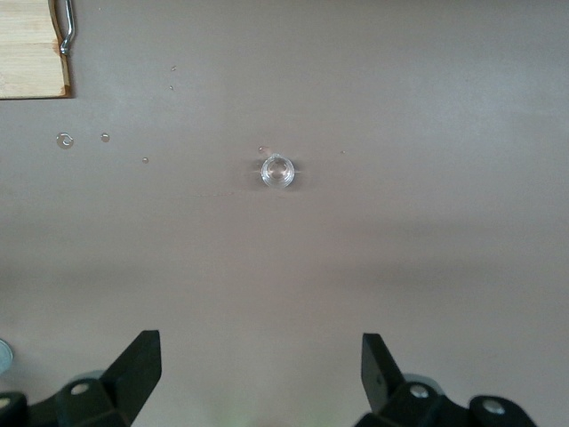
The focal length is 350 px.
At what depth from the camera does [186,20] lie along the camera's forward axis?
51.7 centimetres

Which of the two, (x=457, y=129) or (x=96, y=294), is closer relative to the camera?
(x=457, y=129)

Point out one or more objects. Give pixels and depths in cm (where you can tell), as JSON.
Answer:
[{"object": "glass", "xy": [276, 171]}, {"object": "cutting board", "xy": [26, 53], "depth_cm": 50.5}]

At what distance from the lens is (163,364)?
63.5cm

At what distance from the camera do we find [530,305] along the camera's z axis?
62.7 centimetres

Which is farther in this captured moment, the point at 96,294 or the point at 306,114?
the point at 96,294

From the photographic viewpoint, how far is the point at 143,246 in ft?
1.930

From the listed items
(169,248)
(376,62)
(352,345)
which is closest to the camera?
(376,62)

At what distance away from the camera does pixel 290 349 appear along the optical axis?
0.635 meters

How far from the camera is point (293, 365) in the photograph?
64.2 centimetres

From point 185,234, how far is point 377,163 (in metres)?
0.344

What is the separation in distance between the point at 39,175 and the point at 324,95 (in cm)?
48.1

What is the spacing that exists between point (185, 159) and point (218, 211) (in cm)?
9.9

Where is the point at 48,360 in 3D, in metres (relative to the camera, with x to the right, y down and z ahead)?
(-0.439, 0.269, 0.628)

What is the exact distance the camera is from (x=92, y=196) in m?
0.568

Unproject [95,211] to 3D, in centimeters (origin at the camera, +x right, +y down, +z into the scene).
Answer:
(-32.1, -0.6, 57.4)

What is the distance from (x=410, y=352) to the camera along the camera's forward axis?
0.642m

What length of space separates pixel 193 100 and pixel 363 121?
27.2cm
